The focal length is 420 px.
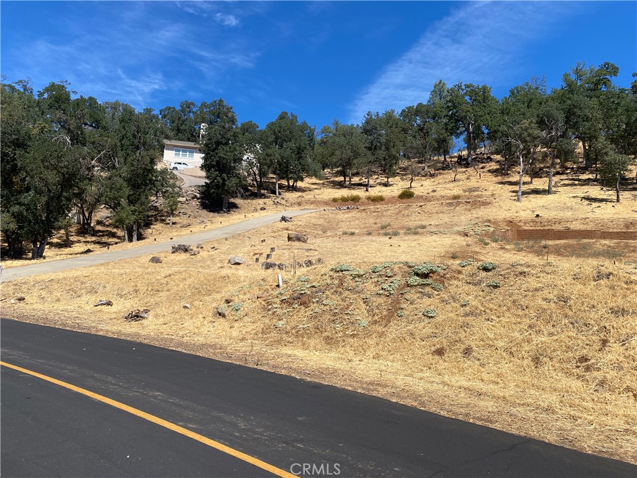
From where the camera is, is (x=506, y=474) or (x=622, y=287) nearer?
(x=506, y=474)

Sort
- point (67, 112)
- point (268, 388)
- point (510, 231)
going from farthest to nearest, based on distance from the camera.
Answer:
point (67, 112) > point (510, 231) > point (268, 388)

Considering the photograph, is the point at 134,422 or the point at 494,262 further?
the point at 494,262

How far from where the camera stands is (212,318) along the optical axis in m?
13.5

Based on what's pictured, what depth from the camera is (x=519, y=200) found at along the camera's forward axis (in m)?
40.9

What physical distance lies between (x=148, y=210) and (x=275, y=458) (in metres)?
45.3

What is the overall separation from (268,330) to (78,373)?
17.5ft

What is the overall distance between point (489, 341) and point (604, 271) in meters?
3.92

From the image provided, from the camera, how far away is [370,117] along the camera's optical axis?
77625mm

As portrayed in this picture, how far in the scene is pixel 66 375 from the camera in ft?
24.0

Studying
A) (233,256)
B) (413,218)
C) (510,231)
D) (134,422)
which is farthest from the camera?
(413,218)

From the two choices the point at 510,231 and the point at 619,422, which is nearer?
the point at 619,422

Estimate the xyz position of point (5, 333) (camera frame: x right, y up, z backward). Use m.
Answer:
(-8.02, -2.41, -10.80)

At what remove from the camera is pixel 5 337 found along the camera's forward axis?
33.9ft

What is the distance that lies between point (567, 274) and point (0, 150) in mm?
35522

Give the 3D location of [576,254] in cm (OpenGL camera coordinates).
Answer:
(1222, -72, -1994)

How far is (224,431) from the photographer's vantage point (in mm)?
5195

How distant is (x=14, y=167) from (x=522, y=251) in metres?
35.6

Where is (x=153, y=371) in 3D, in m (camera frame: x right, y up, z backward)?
(-3.03, -2.45, -7.77)

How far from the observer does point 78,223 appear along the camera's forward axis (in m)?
48.4

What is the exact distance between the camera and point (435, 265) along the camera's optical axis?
13.1 meters

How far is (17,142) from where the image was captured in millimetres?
31344

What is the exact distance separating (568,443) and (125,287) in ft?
53.4
